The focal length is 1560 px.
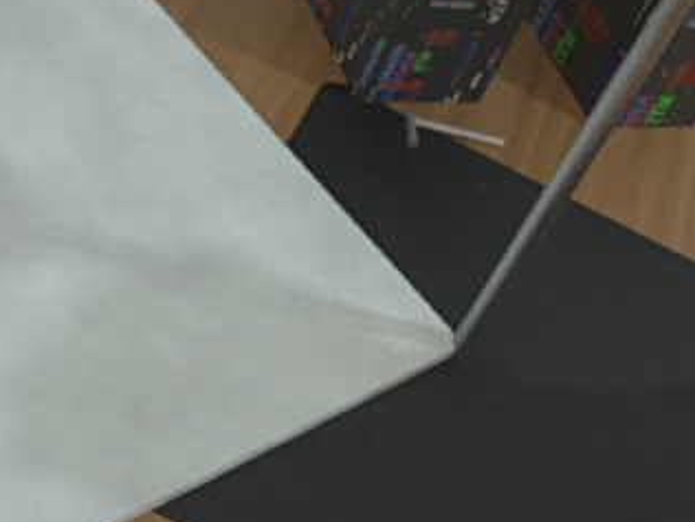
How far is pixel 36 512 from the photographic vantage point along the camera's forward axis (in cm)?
50.7

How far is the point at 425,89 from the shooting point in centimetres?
72.3

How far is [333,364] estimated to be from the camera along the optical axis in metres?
0.594

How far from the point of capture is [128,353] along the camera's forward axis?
56.3cm

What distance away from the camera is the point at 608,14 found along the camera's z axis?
74.9 cm

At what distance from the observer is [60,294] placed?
1.872 feet

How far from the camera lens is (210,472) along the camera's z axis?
54.1 cm

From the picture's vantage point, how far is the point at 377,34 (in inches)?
27.30
